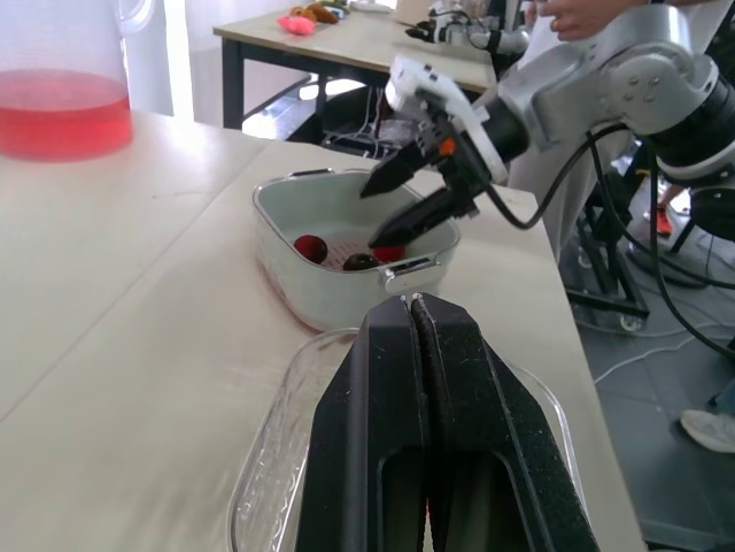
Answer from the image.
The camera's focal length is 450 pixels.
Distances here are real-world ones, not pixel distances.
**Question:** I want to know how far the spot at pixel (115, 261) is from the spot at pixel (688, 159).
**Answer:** I'd say 455 mm.

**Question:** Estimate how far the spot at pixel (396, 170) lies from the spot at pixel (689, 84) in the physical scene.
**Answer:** My estimate is 203 mm.

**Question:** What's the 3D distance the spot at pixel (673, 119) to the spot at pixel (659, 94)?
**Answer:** Around 21 mm, point to point.

